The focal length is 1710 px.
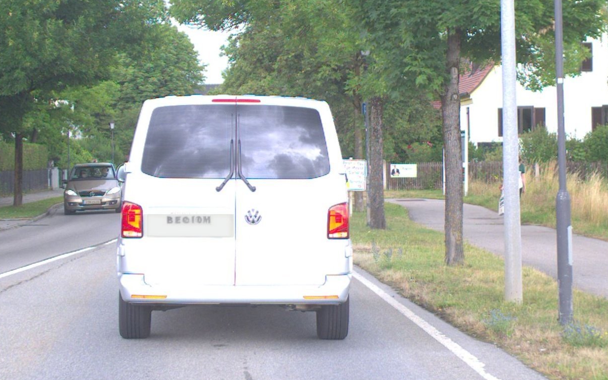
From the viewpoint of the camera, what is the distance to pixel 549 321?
1483cm

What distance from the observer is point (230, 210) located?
42.0 ft

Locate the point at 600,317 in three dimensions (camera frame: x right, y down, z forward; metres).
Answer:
(2.69, 1.15, 15.55)

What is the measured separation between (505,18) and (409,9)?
1795 millimetres

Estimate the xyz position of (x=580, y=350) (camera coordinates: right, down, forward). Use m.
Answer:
(2.09, 1.21, 12.94)

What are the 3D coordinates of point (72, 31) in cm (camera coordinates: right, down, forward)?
(-614, -418, 4512)

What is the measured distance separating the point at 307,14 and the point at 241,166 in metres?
18.4

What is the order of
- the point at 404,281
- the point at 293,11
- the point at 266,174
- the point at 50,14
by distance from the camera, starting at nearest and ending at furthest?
the point at 266,174, the point at 404,281, the point at 293,11, the point at 50,14

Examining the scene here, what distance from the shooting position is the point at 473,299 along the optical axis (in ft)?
57.4

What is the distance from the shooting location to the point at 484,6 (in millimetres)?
20632

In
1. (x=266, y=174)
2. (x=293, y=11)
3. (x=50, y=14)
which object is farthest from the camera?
(x=50, y=14)

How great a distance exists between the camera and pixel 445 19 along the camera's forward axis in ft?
68.7

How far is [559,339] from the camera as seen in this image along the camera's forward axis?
1357 cm

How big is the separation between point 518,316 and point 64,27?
30.7 m

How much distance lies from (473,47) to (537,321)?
309 inches

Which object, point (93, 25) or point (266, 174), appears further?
point (93, 25)

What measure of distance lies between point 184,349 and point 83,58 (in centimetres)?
3289

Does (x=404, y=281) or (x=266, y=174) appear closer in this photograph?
(x=266, y=174)

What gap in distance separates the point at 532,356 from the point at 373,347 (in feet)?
4.36

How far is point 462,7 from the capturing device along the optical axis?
825 inches

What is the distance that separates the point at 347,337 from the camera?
13.3m

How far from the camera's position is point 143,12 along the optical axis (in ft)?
154

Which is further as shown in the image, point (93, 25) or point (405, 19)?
point (93, 25)
